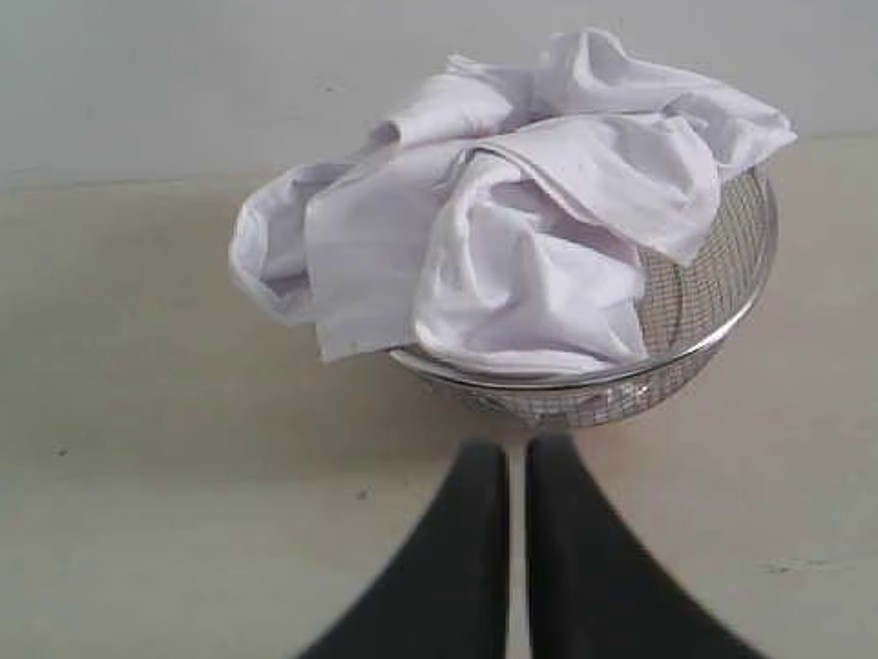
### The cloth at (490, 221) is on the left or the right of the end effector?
left

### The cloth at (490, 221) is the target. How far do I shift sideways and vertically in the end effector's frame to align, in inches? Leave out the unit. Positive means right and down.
[-0.4, 1.6]

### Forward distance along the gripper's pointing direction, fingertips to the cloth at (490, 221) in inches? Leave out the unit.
10.0

